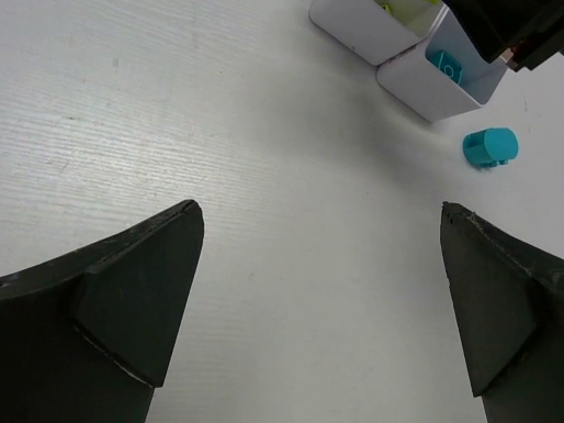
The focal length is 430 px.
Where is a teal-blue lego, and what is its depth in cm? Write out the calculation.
Position in the image: (493, 147)
Edges: (464, 154), (517, 141)
Size in the image = √((517 − 464)² + (154 − 141)²) = 55 px
Physical size ≈ 6.7 cm
Distance = focal length × physical size ÷ size in the image = 430 × 6.7 ÷ 55 = 52.4 cm
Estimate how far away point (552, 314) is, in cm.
7.1
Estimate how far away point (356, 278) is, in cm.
39.2
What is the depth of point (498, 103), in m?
0.56
